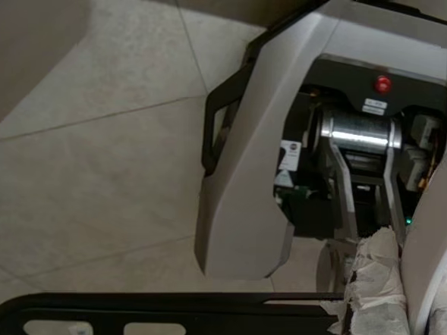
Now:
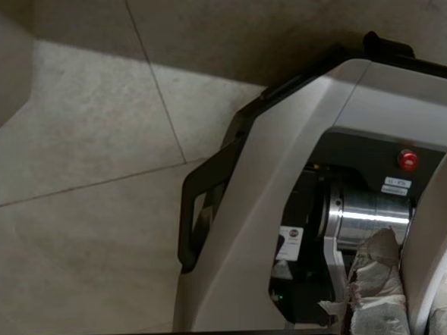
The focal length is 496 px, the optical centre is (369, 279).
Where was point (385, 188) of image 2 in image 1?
[365, 108]
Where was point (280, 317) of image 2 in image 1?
[283, 219]
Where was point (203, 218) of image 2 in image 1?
[221, 135]
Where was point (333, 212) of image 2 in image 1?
[325, 131]
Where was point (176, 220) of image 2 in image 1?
[199, 144]
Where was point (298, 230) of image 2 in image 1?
[297, 144]
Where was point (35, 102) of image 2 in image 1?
[88, 39]
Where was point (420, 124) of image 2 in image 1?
[392, 54]
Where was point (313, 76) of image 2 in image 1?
[306, 11]
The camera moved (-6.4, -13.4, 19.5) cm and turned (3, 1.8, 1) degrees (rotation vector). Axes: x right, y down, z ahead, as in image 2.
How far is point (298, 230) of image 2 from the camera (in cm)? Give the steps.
Same point in image 1: (297, 144)
Lens distortion: small
Without the rotation = (297, 144) rotated by (-3, -1.8, -1) degrees = (280, 172)
Disparity in y = 172 - 230 = -58 px
Pixels from centre = 172 - 279 = -107 px
Depth = (focal length * move down - pixels from centre * move ahead) / disparity = (496 * (-13.4) - (-107) * 19.5) / (-58) = (-6646.4 - (-2086.5)) / (-58) = -4559.9 / (-58) = 78.6 cm
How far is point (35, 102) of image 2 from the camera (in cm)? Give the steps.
Same point in image 1: (88, 39)
Lens distortion: too large to triangulate
Estimated depth ≈ 76.6 cm
